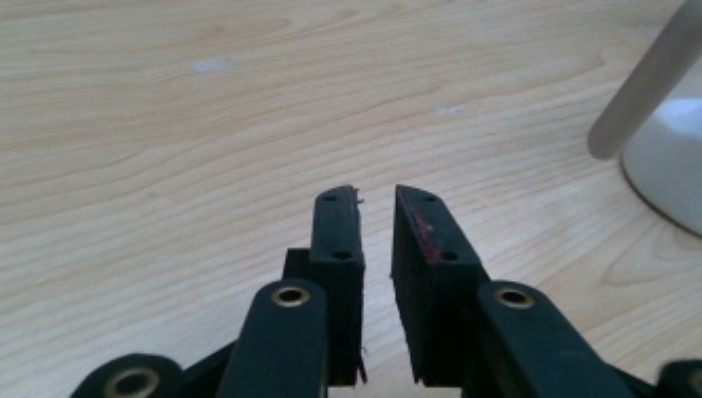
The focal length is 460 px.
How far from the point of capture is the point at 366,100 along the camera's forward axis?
23.4cm

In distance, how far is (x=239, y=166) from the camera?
18.9 cm

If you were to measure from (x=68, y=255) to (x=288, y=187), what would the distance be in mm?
82

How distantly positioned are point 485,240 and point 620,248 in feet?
0.186

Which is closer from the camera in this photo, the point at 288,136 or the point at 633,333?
the point at 633,333

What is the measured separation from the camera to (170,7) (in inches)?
10.79

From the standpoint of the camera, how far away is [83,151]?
7.17 inches

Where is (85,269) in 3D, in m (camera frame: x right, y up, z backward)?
(-0.087, -0.023, -0.146)

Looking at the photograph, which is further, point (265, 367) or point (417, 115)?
point (417, 115)

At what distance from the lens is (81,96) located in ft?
0.673

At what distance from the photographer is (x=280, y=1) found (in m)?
0.299

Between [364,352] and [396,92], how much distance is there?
5.77 inches

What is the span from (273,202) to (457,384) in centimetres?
11.3

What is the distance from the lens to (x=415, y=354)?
8.5cm

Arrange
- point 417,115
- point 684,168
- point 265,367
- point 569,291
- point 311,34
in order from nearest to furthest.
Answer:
point 265,367 < point 569,291 < point 684,168 < point 417,115 < point 311,34

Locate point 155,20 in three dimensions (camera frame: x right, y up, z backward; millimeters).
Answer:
(-114, 104, -261)

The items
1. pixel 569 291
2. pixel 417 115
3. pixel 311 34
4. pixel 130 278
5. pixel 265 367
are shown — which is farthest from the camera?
pixel 311 34

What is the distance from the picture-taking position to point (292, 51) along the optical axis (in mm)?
257

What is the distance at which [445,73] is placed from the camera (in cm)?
26.4

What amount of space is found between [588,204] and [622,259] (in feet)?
0.097

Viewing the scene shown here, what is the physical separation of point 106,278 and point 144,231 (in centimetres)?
2.1

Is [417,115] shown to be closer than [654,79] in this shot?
No

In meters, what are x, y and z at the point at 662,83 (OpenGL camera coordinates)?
(0.109, 0.041, -0.165)
